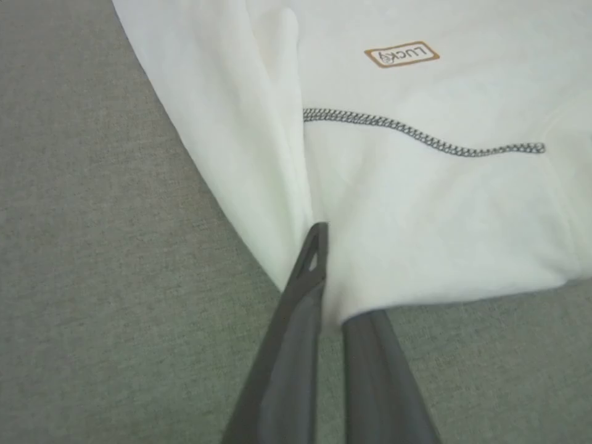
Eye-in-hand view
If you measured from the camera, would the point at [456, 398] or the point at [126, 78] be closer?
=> the point at [456, 398]
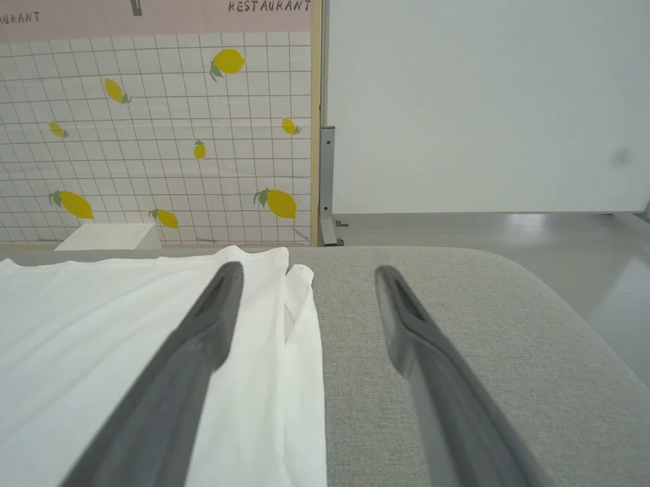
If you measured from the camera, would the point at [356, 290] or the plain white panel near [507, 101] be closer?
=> the point at [356, 290]
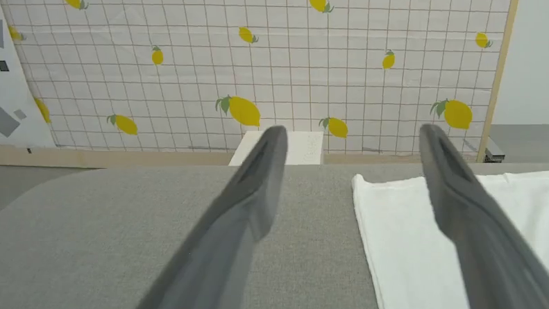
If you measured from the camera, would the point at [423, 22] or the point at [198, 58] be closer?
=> the point at [423, 22]
